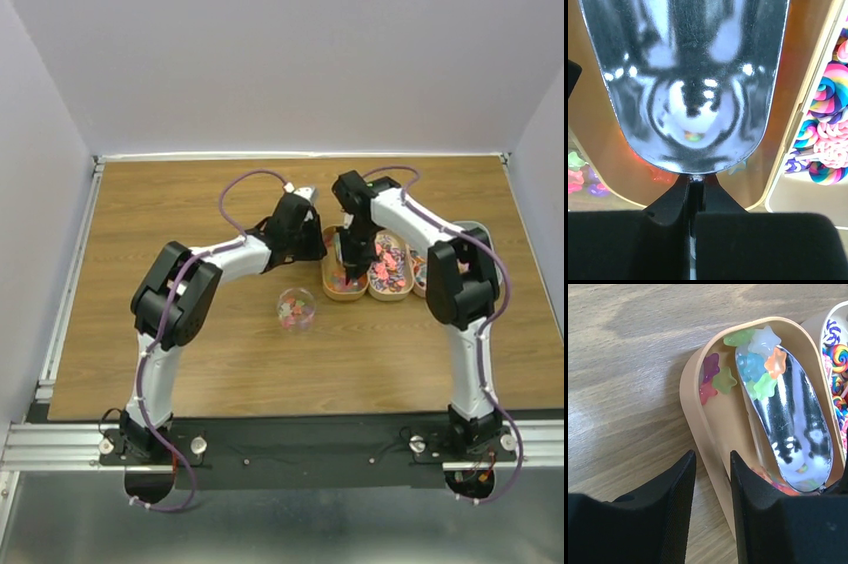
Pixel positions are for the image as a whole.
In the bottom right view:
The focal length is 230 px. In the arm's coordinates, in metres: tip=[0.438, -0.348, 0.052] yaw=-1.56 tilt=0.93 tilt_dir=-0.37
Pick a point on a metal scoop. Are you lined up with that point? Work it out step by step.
Metal scoop: pixel (795, 418)
Spot straight below the gripper: (711, 455)
Error right in the image ~ 0.052 m
Error up in the image ~ 0.023 m
Image right, in the arm's axes = (cos(yaw), sin(yaw)) = (cos(-1.56), sin(-1.56)) = (0.011, -1.000)
Image up, in the arm's axes = (-sin(yaw), cos(yaw)) = (1.000, 0.011)
Move = error right * image right + error up * image up = 0.052 * (0.011, -1.000) + 0.023 * (1.000, 0.011) = (0.024, -0.052) m
New position = tip + move = (0.438, -0.348) + (0.024, -0.052) = (0.462, -0.400) m
Length of the move = sqrt(0.024**2 + (-0.052)**2) = 0.057 m
Lined up (within 0.02 m)? 0.057 >= 0.02, so no
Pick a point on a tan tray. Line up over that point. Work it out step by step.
Tan tray: pixel (693, 400)
Spot straight below the gripper: (711, 455)
Error right in the image ~ -0.016 m
Error up in the image ~ 0.034 m
Image right, in the arm's axes = (cos(yaw), sin(yaw)) = (cos(-1.56), sin(-1.56)) = (0.011, -1.000)
Image up, in the arm's axes = (-sin(yaw), cos(yaw)) = (1.000, 0.011)
Move = error right * image right + error up * image up = -0.016 * (0.011, -1.000) + 0.034 * (1.000, 0.011) = (0.034, 0.016) m
New position = tip + move = (0.438, -0.348) + (0.034, 0.016) = (0.472, -0.332) m
Length of the move = sqrt(0.034**2 + 0.016**2) = 0.038 m
Lined up before moving (within 0.02 m)? 0.038 >= 0.02, so no
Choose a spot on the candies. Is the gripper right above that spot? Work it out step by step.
Candies: pixel (760, 365)
Spot straight below the gripper: (711, 455)
Error right in the image ~ 0.028 m
Error up in the image ~ 0.057 m
Image right, in the arm's axes = (cos(yaw), sin(yaw)) = (cos(-1.56), sin(-1.56)) = (0.011, -1.000)
Image up, in the arm's axes = (-sin(yaw), cos(yaw)) = (1.000, 0.011)
Move = error right * image right + error up * image up = 0.028 * (0.011, -1.000) + 0.057 * (1.000, 0.011) = (0.057, -0.027) m
New position = tip + move = (0.438, -0.348) + (0.057, -0.027) = (0.495, -0.375) m
Length of the move = sqrt(0.057**2 + (-0.027)**2) = 0.063 m
Lined up (within 0.02 m)? 0.063 >= 0.02, so no
